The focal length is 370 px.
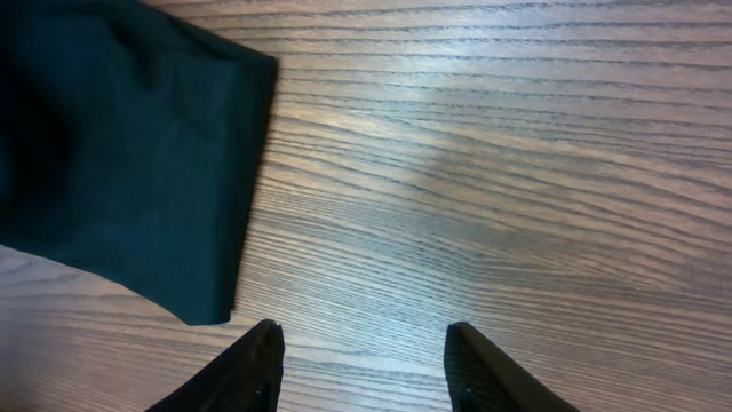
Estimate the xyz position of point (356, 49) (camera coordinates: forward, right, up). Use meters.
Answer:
(0.213, -0.004, 0.089)

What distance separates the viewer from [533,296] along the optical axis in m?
0.226

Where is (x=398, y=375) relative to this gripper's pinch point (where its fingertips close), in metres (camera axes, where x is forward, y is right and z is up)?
(0.168, 0.026, -0.087)

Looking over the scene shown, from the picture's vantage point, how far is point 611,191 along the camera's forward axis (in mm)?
201

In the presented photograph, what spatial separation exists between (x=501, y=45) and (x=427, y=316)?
16.9cm

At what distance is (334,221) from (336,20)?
0.397 feet

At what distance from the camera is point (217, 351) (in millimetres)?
297

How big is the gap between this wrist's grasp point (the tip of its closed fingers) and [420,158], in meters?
0.144

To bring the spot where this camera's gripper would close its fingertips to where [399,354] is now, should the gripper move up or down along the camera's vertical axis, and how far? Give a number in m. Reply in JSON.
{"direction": "down", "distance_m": 0.070}

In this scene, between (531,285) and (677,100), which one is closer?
(677,100)

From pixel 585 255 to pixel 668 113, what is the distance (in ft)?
0.277

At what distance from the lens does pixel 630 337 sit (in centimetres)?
21.8

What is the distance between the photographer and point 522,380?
62 mm

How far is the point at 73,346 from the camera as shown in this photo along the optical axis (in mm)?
335

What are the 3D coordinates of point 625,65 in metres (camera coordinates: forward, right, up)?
(0.185, 0.132, 0.070)

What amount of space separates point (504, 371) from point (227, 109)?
0.214 meters

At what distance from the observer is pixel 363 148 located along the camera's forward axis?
0.744ft

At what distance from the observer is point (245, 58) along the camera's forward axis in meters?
0.224

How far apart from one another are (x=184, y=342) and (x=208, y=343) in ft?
0.075

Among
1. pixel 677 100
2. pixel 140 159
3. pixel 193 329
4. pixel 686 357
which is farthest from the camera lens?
pixel 193 329

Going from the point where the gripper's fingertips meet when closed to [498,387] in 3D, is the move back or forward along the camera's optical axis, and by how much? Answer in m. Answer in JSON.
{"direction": "back", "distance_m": 0.033}

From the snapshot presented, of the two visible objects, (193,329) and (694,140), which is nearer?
(694,140)

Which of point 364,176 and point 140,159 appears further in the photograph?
point 140,159

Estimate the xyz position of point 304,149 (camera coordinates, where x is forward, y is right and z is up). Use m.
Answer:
(0.236, -0.037, 0.035)

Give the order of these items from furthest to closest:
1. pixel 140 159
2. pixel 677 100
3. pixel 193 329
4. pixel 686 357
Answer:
1. pixel 193 329
2. pixel 140 159
3. pixel 686 357
4. pixel 677 100

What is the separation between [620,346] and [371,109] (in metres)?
0.206

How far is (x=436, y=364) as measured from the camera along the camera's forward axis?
0.254 m
